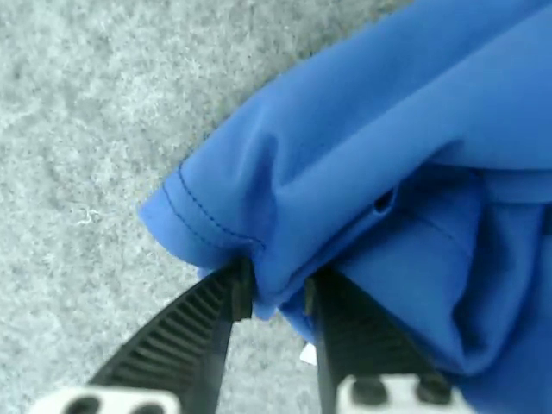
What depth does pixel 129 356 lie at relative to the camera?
91 millimetres

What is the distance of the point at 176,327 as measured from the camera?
10.0cm

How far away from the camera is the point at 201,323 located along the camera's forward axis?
103 millimetres

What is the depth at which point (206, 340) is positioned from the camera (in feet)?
0.32

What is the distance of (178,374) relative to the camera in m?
0.09

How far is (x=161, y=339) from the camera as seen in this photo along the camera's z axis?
0.317ft

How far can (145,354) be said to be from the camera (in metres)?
0.09

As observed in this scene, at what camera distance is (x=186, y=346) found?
0.10 meters
